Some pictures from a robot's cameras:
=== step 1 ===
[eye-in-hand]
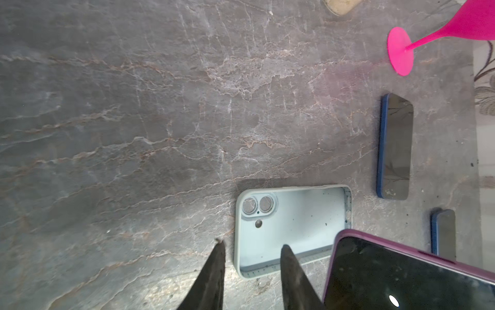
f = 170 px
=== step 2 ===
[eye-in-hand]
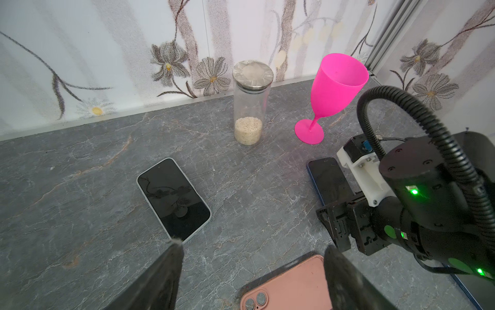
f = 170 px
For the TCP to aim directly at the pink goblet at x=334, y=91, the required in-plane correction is 14.0 cm right and 4.4 cm up.
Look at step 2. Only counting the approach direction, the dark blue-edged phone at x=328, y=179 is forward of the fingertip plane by 23.6 cm.
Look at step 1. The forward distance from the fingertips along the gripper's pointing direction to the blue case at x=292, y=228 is 7.0 cm.
